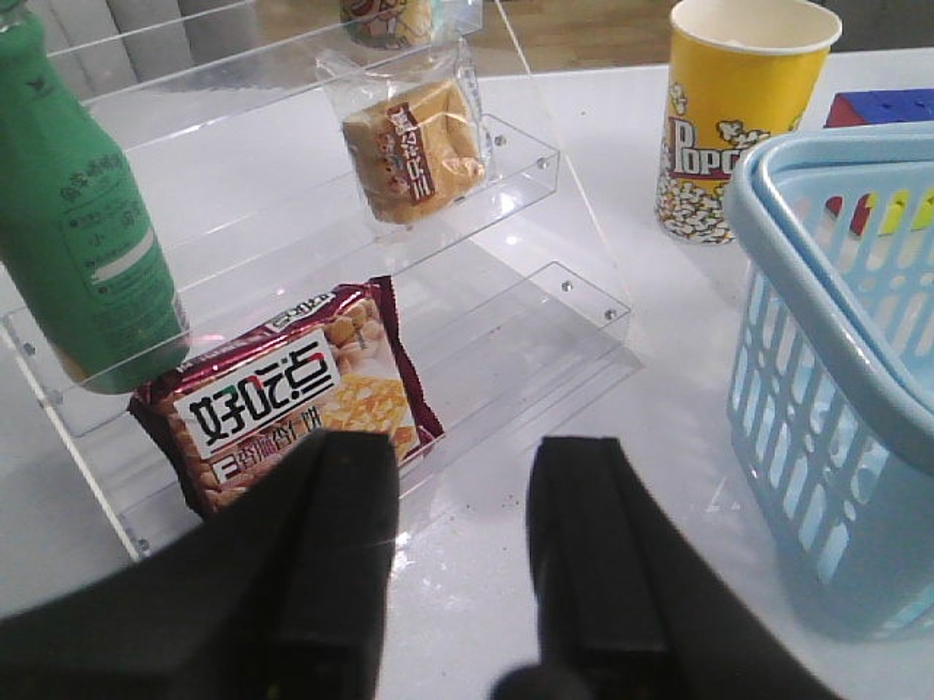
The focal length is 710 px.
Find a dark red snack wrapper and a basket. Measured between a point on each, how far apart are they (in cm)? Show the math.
Dark red snack wrapper: at (326, 365), depth ~ 37.9 cm
Basket: at (828, 207), depth ~ 39.9 cm
Offset across the image ~ 28.7 cm
Depth offset = 39.9 - 37.9 = 2.0 cm
Straight-line distance = sqrt(offset across the image**2 + depth offset**2) = sqrt(28.7**2 + 2.0**2) = 28.8 cm
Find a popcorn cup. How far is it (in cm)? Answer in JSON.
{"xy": [747, 57], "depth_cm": 49.5}
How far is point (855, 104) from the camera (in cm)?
60.6
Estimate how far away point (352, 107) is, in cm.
43.9
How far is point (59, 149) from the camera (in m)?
0.30
